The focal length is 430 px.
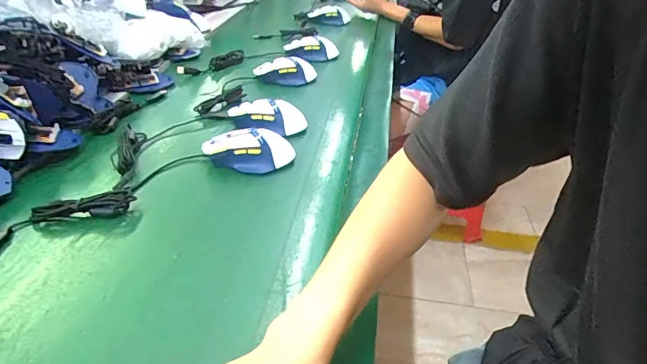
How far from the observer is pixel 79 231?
1.562 feet

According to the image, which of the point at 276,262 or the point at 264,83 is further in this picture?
the point at 264,83

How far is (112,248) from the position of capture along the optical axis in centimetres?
45.7

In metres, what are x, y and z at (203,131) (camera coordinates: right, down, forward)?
(-0.181, -0.076, 0.662)

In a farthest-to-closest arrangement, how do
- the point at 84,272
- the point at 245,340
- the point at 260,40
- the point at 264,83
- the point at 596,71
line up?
the point at 260,40, the point at 264,83, the point at 84,272, the point at 245,340, the point at 596,71

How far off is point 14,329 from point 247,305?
19.0 cm

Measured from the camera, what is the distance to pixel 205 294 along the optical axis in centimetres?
41.8

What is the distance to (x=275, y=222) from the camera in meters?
0.505

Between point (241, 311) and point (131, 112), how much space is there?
0.429 metres

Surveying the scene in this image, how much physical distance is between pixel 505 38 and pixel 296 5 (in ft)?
5.582

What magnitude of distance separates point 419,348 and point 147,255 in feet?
3.138

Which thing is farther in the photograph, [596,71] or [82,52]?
[82,52]

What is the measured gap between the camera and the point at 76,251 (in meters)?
0.450

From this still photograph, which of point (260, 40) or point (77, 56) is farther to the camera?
point (260, 40)

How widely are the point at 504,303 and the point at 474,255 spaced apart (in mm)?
208

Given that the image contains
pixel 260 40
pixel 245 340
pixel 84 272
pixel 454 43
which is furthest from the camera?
pixel 454 43

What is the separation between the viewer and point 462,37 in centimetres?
117.2

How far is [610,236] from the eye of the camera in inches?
9.08

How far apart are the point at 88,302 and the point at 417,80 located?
1097mm

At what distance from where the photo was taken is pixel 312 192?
0.559 meters

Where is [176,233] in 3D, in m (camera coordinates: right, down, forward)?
(-0.162, 0.057, 0.487)

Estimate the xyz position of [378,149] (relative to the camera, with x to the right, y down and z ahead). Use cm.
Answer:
(8.2, -4.8, 63.8)

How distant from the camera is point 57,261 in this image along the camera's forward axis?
436 mm
